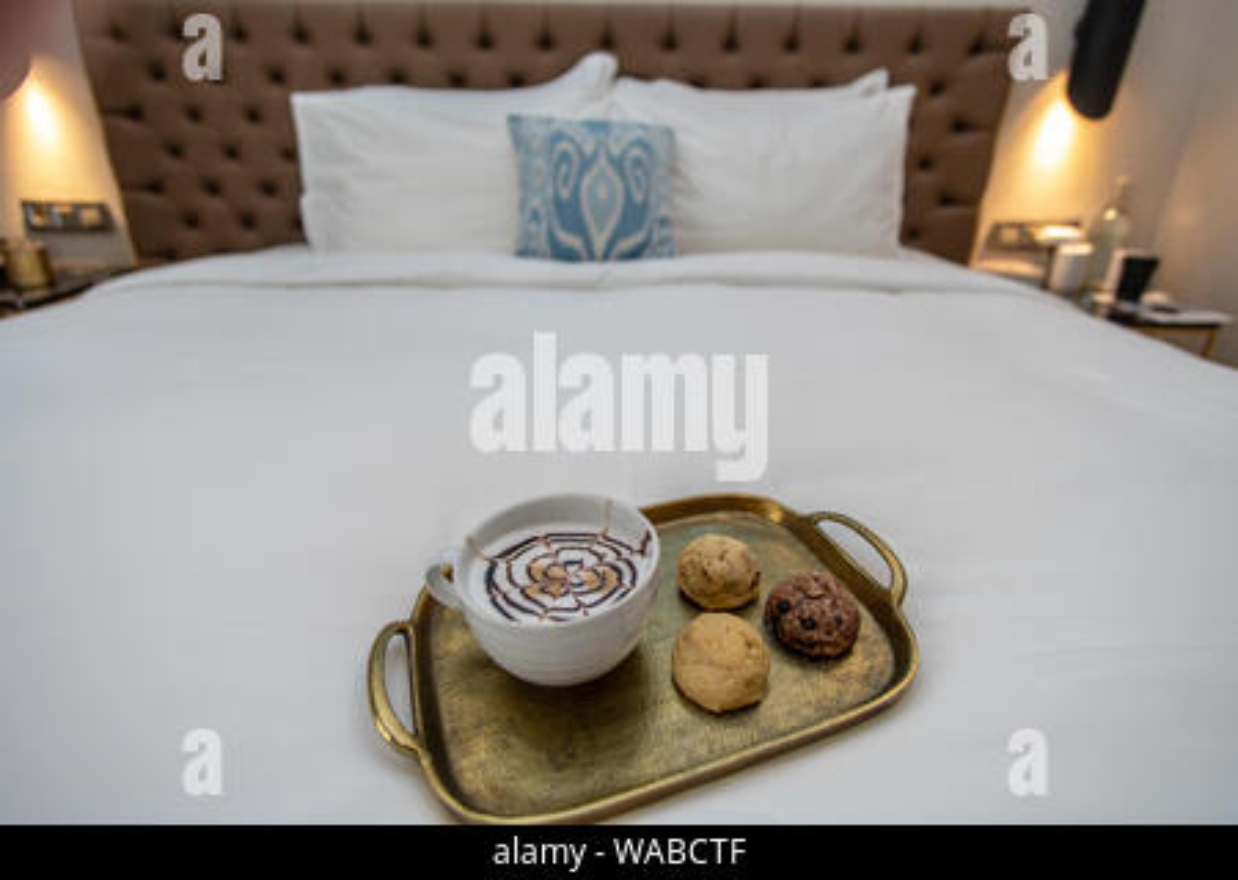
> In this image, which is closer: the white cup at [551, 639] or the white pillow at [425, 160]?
The white cup.
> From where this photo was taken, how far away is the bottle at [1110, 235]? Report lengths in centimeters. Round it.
Approximately 176cm.
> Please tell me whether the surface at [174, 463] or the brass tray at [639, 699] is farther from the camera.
The surface at [174, 463].
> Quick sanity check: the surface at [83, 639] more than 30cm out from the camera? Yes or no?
Yes.
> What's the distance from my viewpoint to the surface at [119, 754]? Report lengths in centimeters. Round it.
Approximately 44cm.
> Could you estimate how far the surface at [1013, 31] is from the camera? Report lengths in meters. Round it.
Approximately 1.58m.
